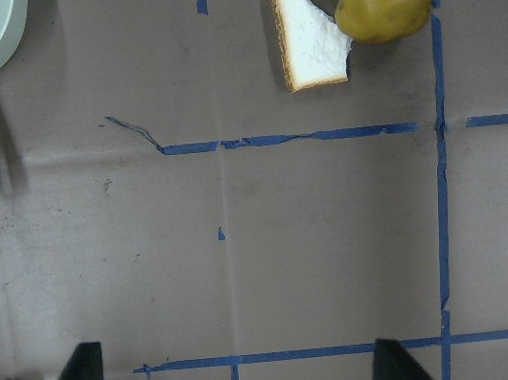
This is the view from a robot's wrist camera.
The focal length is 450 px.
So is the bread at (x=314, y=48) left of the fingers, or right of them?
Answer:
Right
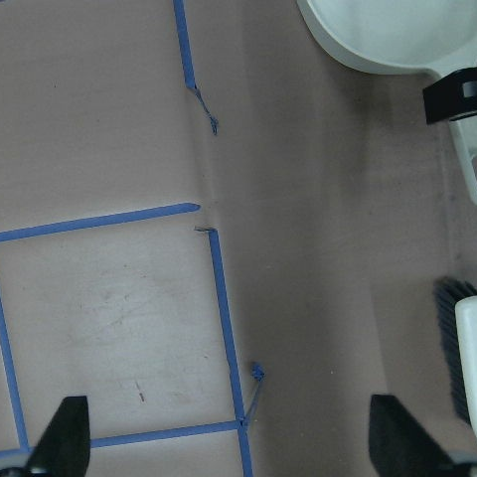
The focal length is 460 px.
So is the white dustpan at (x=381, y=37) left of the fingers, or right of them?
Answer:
Right
